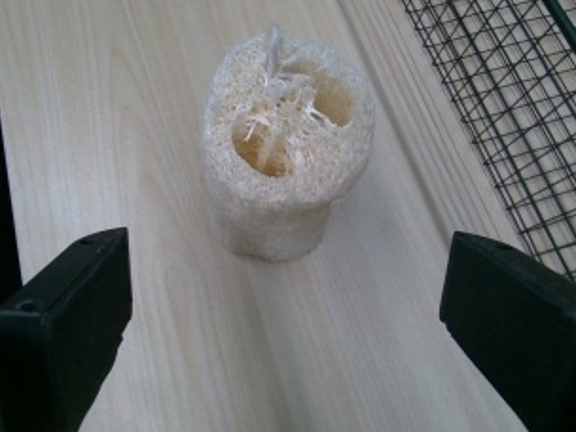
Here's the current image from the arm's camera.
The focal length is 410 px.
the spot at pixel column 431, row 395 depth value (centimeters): 19.3
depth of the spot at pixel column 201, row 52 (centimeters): 23.8
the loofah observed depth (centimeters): 14.0
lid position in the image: lid not visible
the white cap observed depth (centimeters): not found
